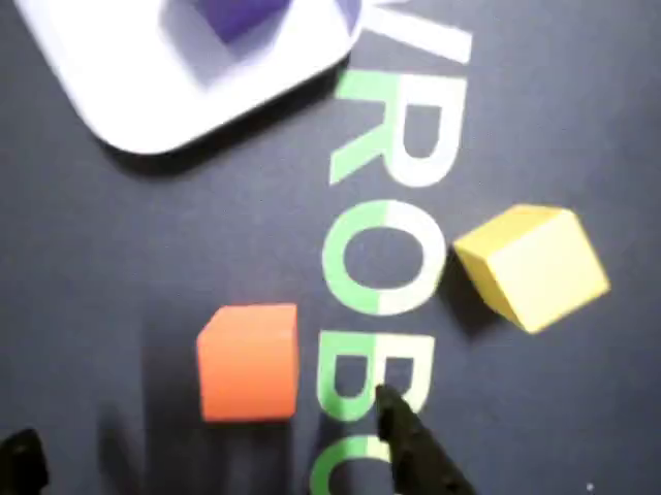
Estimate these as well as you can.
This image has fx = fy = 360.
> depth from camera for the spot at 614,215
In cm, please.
12.5 cm
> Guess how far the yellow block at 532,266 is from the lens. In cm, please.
9.6 cm
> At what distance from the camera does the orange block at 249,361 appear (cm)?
9.4 cm
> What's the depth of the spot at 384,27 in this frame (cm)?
11.0 cm
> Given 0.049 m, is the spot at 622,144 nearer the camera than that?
no
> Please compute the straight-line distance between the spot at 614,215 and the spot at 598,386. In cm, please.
6.6 cm
